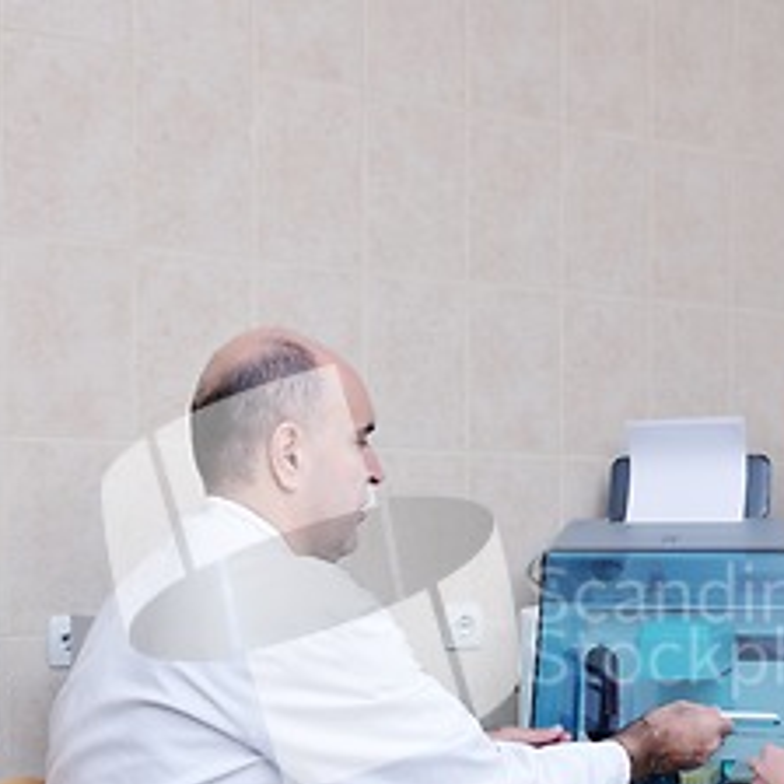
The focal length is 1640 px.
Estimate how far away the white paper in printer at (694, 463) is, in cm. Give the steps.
Edges: (630, 471), (747, 471)
True size ≈ 20.1 cm
Apparent size = 747 - 630 = 117 px
Distance = focal length × true size / apparent size = 1640 × 20.1 / 117 = 281.7 cm
